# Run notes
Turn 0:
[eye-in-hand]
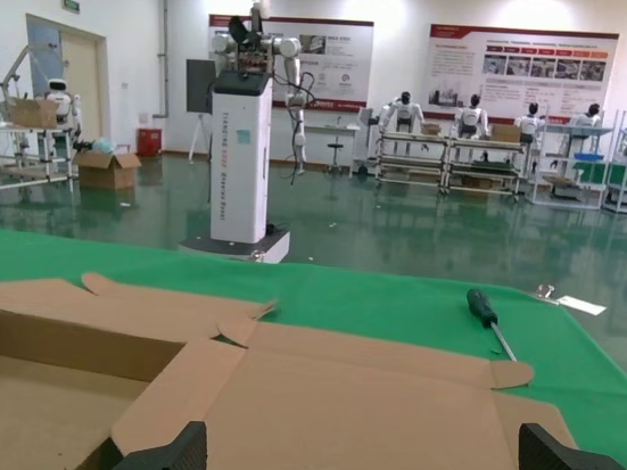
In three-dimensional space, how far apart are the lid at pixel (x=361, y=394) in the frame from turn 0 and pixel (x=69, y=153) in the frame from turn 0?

5.69 metres.

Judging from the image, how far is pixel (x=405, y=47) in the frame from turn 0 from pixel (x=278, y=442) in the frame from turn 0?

6.71 metres.

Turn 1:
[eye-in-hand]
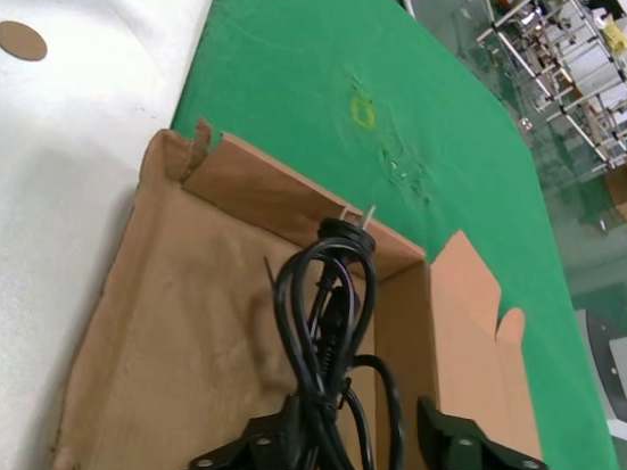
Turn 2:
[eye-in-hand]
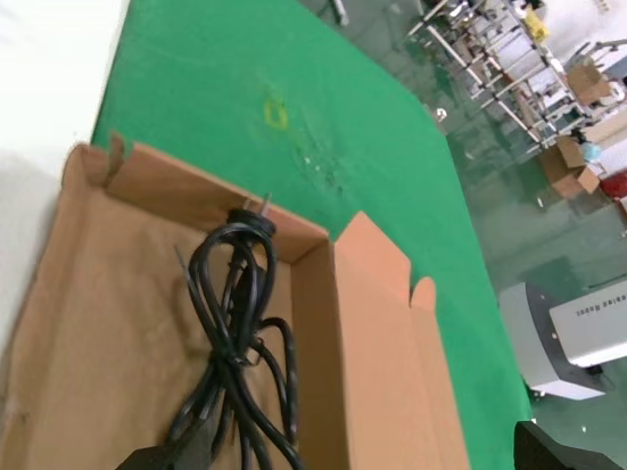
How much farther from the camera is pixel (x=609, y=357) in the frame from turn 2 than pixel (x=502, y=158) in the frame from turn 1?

1.38 metres.

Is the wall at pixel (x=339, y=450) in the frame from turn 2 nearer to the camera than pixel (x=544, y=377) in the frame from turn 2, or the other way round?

The wall at pixel (x=339, y=450) in the frame from turn 2.

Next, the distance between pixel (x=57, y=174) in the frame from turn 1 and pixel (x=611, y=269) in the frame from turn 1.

4.21 metres.

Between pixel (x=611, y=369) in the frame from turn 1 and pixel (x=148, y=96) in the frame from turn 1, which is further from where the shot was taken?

Pixel (x=611, y=369) in the frame from turn 1.

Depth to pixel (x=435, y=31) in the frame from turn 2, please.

4.36 metres.

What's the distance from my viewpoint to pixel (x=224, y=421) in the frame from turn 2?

0.28 metres.

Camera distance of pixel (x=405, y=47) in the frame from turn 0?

6.27 metres.

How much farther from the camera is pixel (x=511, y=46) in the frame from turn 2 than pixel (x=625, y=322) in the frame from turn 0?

1.89 metres.

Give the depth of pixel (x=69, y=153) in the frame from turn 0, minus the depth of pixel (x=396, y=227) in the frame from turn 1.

4.78 metres.

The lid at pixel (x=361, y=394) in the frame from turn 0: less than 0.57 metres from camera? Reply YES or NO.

YES.

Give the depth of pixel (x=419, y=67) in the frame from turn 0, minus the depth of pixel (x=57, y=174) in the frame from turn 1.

6.06 metres.

